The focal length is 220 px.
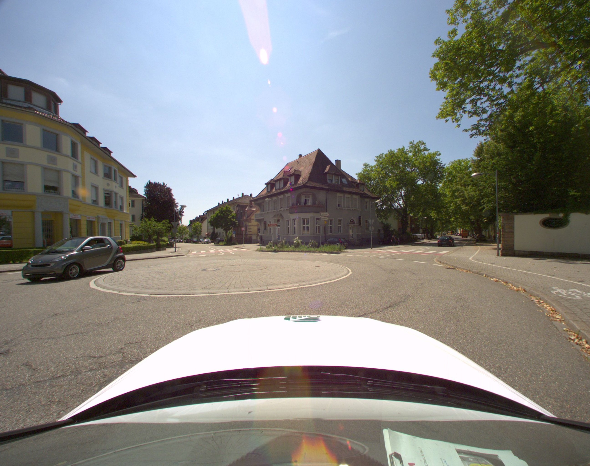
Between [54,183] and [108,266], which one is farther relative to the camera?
[54,183]

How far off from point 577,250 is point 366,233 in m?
27.7

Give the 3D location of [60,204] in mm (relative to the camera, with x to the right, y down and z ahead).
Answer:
(-19914, -2208, 18445)

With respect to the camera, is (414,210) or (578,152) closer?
(578,152)

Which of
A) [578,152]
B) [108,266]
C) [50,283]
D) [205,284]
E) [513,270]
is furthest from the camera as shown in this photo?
[578,152]

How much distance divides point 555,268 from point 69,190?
32.4 m

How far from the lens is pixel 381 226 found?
140 feet

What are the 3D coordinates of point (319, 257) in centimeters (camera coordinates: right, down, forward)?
(154, 189, 1652)

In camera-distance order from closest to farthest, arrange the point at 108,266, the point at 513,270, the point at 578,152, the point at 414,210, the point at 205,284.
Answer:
the point at 205,284
the point at 513,270
the point at 108,266
the point at 578,152
the point at 414,210

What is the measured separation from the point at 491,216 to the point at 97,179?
44694 millimetres

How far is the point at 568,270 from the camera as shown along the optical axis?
8.45 meters

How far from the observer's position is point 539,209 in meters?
13.8

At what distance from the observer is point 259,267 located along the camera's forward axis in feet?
34.3

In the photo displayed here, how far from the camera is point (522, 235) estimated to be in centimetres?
1407

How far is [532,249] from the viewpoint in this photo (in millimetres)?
13790

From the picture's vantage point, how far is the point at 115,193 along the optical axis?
2900 centimetres

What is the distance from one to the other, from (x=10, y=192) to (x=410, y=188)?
4585 centimetres

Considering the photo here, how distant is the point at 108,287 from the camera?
245 inches

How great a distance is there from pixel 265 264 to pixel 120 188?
32.8 meters

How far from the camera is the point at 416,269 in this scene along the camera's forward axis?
967 centimetres

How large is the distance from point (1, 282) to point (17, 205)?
14.2 metres

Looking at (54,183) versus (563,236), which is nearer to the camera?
(563,236)

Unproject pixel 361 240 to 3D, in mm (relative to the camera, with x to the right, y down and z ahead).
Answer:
(10234, 1458, 36470)
